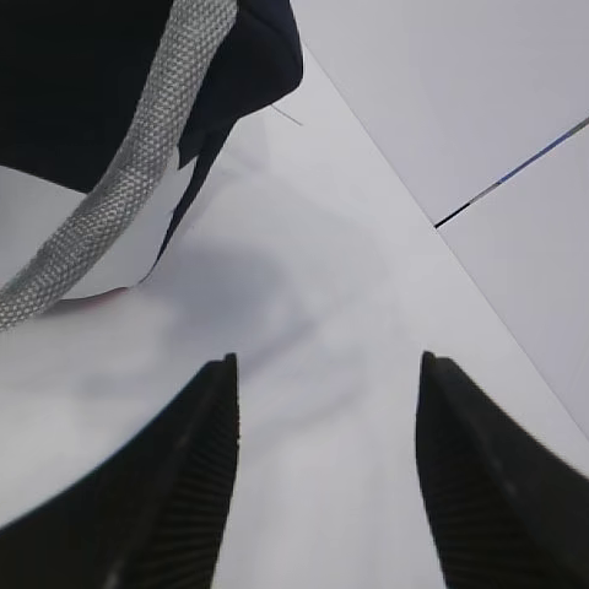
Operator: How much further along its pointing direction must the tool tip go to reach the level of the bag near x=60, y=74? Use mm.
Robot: ~95 millimetres.
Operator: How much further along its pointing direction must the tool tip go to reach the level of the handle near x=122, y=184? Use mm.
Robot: ~84 millimetres.
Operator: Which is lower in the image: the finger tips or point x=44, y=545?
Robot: Point x=44, y=545.
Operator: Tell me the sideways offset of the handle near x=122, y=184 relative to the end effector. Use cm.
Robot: Left 6.2 centimetres.
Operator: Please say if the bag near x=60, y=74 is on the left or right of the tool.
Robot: Left.
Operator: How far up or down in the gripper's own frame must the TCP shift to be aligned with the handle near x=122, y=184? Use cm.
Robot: Up 2.0 centimetres.
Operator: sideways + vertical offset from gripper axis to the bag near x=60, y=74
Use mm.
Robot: Left 79 millimetres, up 52 millimetres.
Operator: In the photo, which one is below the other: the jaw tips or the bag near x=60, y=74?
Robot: The jaw tips.
